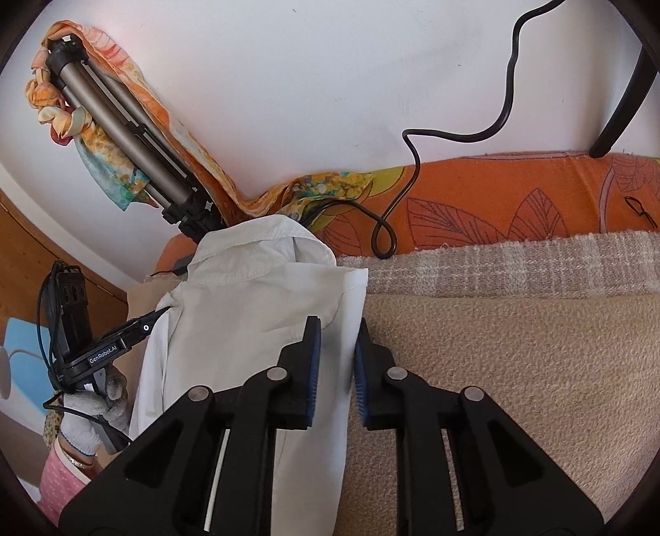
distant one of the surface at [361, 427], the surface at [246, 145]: The surface at [246, 145]
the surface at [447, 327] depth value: 0.100 m
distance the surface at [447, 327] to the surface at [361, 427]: 0.058 m
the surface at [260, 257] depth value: 0.161 m
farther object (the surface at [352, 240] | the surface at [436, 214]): The surface at [352, 240]
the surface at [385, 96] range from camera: 0.134 m
